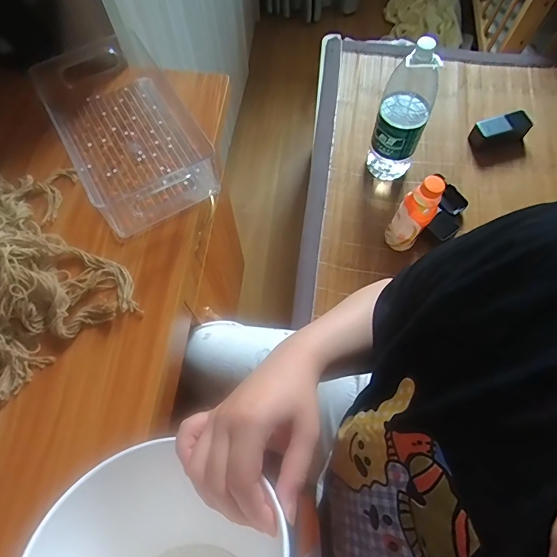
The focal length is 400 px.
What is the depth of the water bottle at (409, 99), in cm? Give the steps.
Opposite edges: (429, 35), (380, 180)
True size ≈ 31.8 cm
Size in the image = √((429 - 380)² + (180 - 35)²) = 153 px
Distance = focal length · true size / size in the image = 400 · 31.8 / 153 = 83.1 cm
